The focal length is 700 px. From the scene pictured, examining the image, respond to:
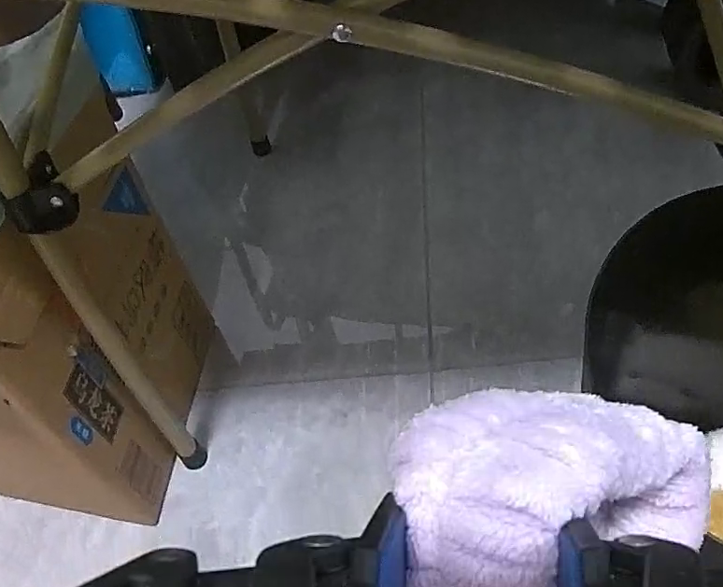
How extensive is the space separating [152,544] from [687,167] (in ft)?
2.221

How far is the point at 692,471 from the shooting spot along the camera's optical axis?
144 millimetres

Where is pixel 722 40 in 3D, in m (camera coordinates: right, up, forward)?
(0.189, 0.142, 0.324)

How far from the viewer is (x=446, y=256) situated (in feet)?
2.288

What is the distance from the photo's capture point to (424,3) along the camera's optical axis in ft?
3.442

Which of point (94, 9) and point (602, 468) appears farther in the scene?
point (94, 9)

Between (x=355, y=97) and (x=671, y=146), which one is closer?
(x=671, y=146)

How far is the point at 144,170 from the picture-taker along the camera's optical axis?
888mm

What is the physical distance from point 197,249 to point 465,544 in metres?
0.689

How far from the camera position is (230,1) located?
26.7 cm

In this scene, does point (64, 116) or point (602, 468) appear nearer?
point (602, 468)

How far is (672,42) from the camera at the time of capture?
0.757 m

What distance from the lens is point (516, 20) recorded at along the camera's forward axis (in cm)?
97.7

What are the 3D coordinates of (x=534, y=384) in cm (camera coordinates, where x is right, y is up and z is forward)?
(14.8, -7.9, 58.4)

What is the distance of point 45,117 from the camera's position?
394 mm

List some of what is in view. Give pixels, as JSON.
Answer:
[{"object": "fluffy purple ring", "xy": [542, 494]}]

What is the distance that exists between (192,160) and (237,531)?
19.91 inches

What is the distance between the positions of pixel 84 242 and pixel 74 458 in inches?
6.00
